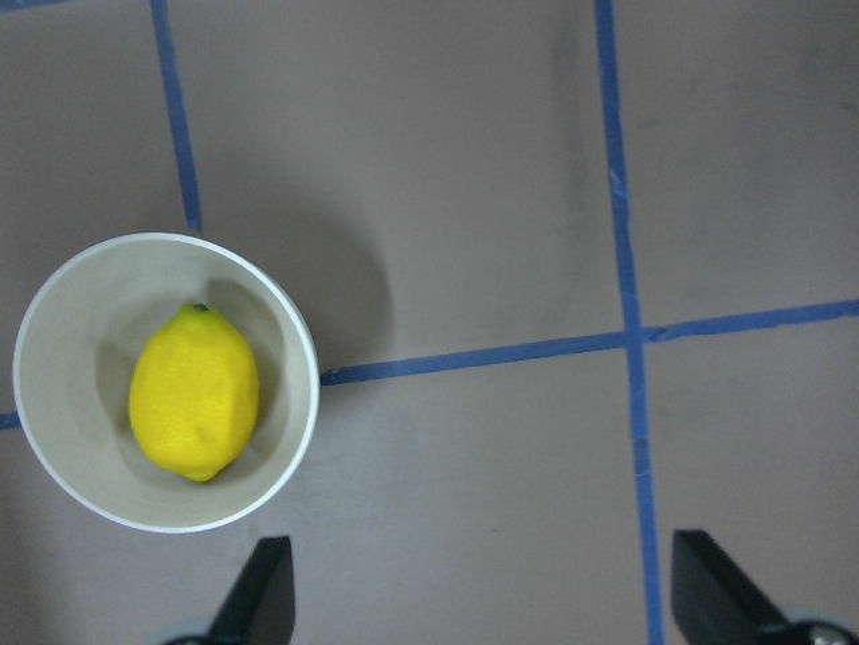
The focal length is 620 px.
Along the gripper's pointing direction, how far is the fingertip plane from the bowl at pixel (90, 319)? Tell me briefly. 178 millimetres more.
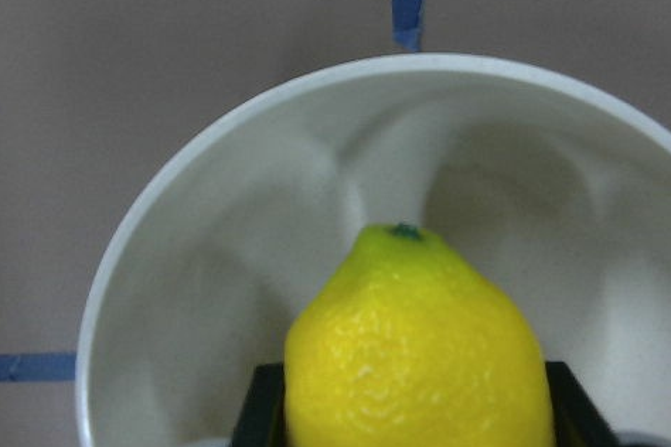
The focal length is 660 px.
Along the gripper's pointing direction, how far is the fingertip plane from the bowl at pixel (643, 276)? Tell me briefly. 25 millimetres more.
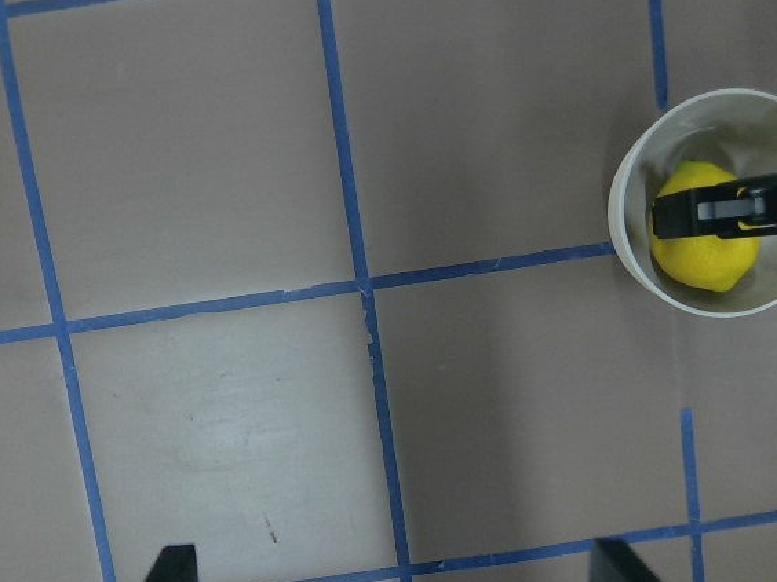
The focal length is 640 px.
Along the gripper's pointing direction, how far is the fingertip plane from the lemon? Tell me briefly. 286 millimetres more.
